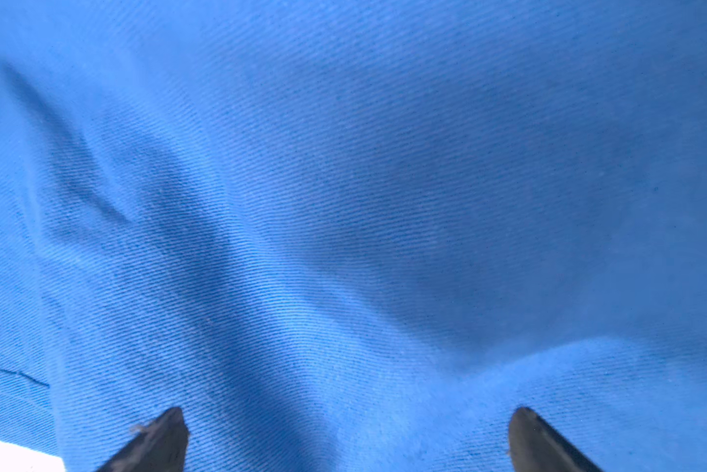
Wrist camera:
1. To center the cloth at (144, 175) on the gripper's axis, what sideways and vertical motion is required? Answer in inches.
3.0 in to the left and 2.1 in up.
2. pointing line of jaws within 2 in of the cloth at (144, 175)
No.
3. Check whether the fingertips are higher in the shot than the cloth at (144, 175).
No.
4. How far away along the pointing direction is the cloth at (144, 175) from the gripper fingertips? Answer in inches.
2.1 in.
